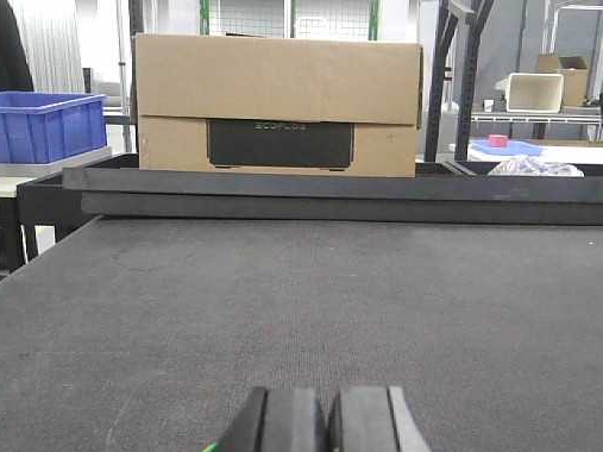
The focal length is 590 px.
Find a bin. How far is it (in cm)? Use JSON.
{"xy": [26, 125], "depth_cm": 146.7}
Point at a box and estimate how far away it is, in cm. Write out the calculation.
Position in the image: (276, 102)
Edge pixels: (275, 173), (280, 39)
Size in the image = sqrt((280 - 275)**2 + (173 - 39)**2) = 134 px
Actual size ~ 21.1 cm
Distance from the camera = focal length * actual size / size in the image = 590 * 21.1 / 134 = 92.9 cm
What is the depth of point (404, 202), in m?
0.97
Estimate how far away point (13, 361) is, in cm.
50.3
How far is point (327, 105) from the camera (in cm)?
94.9
